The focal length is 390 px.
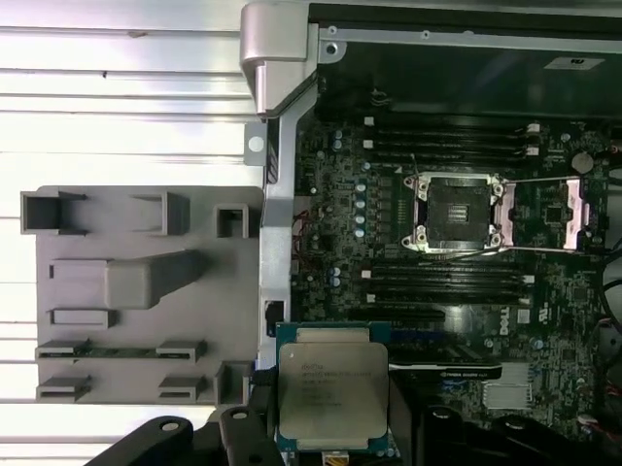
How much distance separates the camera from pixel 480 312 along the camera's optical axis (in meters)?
0.362

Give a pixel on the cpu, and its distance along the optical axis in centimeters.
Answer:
[330,389], 14.5 centimeters

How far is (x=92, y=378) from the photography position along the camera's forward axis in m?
0.367

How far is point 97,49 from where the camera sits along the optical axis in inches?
14.29

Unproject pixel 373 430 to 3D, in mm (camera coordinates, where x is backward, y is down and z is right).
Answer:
(-146, 74, 24)

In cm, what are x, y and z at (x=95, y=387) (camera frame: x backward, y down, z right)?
(-36.7, 14.5, -20.8)

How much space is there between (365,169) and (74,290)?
11.71 inches

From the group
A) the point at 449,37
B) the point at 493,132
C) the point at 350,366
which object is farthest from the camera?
the point at 493,132

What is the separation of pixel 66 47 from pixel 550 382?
0.564 m

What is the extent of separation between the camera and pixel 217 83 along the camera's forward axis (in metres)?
0.365

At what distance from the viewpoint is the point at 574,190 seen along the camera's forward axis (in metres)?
0.305

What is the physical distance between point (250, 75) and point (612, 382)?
17.14 inches

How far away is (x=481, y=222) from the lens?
35.6 cm

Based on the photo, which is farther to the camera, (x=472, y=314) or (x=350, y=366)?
(x=472, y=314)

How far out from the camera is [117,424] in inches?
14.78

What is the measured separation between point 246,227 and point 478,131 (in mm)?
231

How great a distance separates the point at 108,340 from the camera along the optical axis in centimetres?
36.6

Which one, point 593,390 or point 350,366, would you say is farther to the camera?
point 593,390
